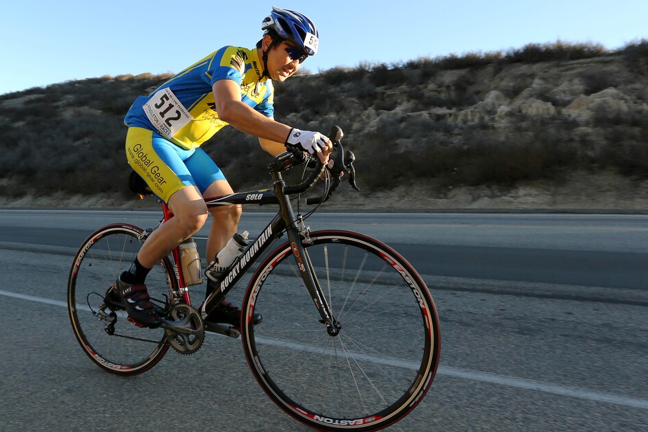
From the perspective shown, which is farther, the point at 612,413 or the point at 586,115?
the point at 586,115

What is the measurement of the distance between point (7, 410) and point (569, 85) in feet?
83.8

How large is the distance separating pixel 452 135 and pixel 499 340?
60.5 feet

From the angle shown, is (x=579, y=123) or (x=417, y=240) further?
(x=579, y=123)

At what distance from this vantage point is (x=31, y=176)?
2883 cm

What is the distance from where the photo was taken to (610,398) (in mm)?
3004

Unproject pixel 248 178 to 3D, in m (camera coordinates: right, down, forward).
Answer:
(-3.05, -1.50, 21.90)

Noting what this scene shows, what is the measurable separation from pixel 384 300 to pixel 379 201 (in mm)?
13242

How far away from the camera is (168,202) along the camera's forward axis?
318 cm

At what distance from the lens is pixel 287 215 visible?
2.85m

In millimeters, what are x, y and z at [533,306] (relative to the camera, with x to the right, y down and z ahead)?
(1905, 824, 5003)

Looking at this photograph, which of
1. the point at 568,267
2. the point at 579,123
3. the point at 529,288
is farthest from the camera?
the point at 579,123

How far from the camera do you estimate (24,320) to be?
4.85 metres

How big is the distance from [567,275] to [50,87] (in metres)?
58.4

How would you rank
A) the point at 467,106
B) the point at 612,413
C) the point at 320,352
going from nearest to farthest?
the point at 612,413, the point at 320,352, the point at 467,106

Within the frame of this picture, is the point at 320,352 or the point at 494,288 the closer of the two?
the point at 320,352

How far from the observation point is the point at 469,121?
22381 millimetres

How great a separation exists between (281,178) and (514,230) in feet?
27.9

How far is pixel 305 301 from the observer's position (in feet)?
15.8

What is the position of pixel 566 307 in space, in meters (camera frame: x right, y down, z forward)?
(2.19, 0.82, 4.98)

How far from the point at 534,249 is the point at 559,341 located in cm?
439

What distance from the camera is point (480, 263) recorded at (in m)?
7.15

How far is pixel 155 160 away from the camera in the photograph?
3.24 m
